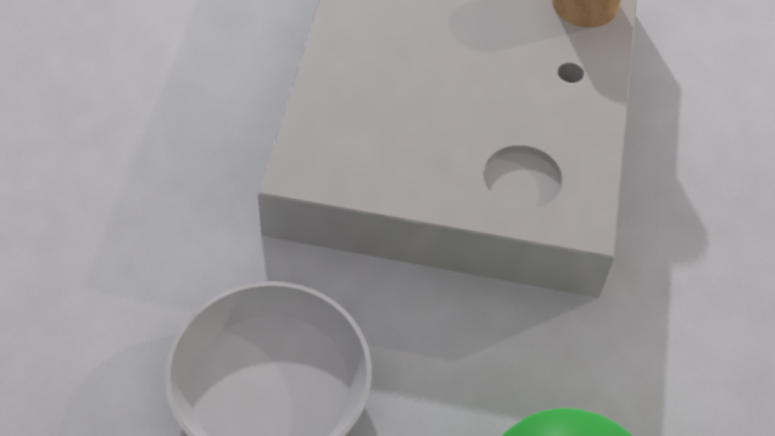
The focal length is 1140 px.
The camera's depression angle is 56 deg.
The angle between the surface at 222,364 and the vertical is 90 deg.
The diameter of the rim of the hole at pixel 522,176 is 1in.
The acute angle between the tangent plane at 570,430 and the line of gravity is 64 deg.
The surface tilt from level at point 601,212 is 0 deg.
